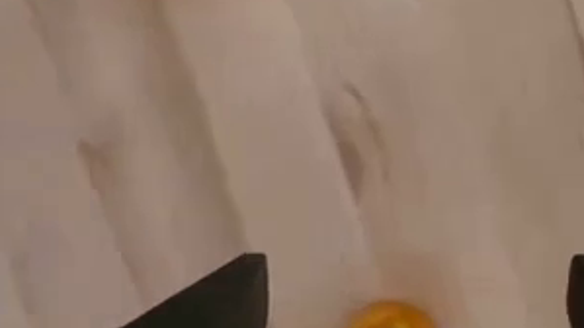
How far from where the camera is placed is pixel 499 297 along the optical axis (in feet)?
0.69

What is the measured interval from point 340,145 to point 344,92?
18mm

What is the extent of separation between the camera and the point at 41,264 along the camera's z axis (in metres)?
0.24

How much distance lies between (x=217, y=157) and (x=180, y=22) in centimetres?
4.7

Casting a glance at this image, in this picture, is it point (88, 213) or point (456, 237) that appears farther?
point (88, 213)

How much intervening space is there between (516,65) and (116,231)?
150 millimetres

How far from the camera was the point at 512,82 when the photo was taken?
0.659ft

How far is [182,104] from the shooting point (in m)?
0.22

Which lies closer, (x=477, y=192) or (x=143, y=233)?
(x=477, y=192)

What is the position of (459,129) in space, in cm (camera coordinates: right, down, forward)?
(5.6, -1.1, 20.6)

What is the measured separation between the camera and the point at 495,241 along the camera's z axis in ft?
0.68

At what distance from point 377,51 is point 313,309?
0.09 meters

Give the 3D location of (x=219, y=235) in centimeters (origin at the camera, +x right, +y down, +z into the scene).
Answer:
(-2.4, 2.5, 22.5)

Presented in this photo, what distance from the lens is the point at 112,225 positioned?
9.11 inches

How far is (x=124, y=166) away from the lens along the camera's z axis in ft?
0.75

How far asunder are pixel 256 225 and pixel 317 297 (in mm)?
33

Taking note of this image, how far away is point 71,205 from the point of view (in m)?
0.23

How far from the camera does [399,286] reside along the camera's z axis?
215 mm

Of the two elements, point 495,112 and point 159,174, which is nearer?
point 495,112

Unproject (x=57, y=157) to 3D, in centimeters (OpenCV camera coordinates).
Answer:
(-8.1, -0.2, 23.3)
